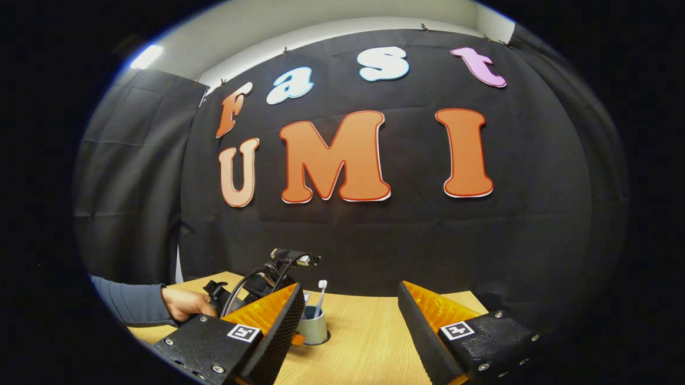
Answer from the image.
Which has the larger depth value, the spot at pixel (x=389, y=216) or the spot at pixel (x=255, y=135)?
The spot at pixel (x=255, y=135) is further away.

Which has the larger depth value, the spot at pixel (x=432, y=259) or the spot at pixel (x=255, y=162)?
The spot at pixel (x=255, y=162) is further away.

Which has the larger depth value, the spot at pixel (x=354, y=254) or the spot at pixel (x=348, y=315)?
The spot at pixel (x=354, y=254) is further away.

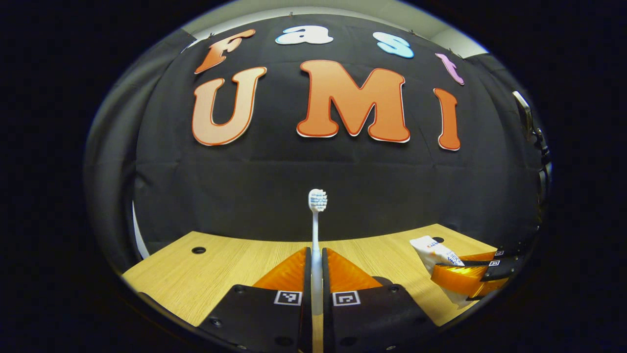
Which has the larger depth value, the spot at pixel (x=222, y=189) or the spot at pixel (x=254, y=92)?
The spot at pixel (x=222, y=189) is further away.

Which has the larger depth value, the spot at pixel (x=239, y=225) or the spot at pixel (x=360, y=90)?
The spot at pixel (x=239, y=225) is further away.

